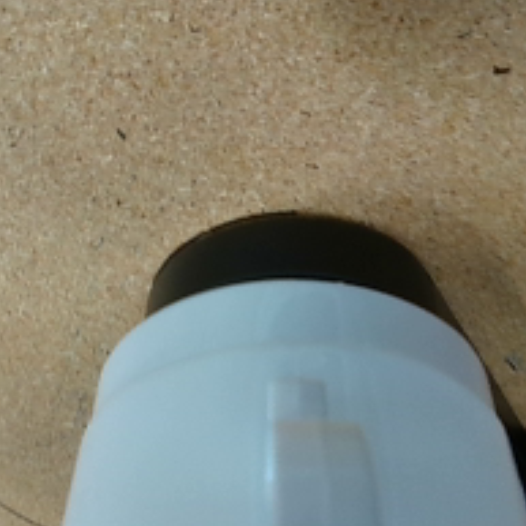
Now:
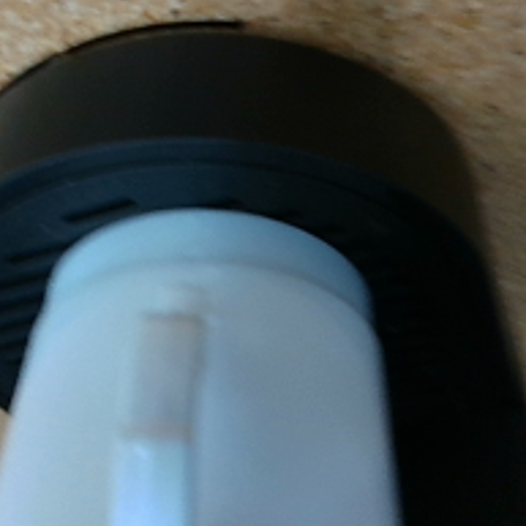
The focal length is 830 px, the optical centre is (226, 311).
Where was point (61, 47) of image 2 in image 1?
[207, 229]
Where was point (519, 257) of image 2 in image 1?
[471, 316]
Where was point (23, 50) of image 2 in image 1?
[189, 231]
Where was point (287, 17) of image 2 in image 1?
[317, 207]
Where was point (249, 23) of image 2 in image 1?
[299, 211]
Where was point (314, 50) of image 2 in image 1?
[331, 221]
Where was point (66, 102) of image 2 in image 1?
[212, 256]
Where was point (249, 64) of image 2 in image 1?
[299, 232]
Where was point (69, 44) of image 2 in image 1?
[211, 227]
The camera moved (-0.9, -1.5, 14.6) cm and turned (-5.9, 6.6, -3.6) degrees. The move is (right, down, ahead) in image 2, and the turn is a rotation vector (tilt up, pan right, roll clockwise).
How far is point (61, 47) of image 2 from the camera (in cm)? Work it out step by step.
Same point in image 1: (207, 229)
Lens distortion: small
With the camera's turn undone = (207, 229) rotated by (5.9, -6.6, 3.6) degrees = (118, 136)
Parallax in y = 136 - 47 = 89 px
Pixels from centre = 136 - 311 = -175 px
Depth = (focal length × move down - pixels from centre × move ahead) / parallax = (830 × (-1.5) - (-175) × 14.6) / 89 = (-1245 - (-2555)) / 89 = 1310 / 89 = 14.7 cm
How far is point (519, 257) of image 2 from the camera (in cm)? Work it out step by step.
Same point in image 1: (471, 316)
Lens distortion: small
With the camera's turn undone = (471, 316) rotated by (5.9, -6.6, 3.6) degrees = (373, 243)
Parallax in x = 373 - 519 = -146 px
Pixels from centre = 373 - 226 = 147 px
Depth = (focal length × move right - pixels from centre × move ahead) / parallax = (830 × (-0.9) - 147 × 14.6) / (-146) = (-747 - 2146.2) / (-146) = -2893.2 / (-146) = 19.8 cm
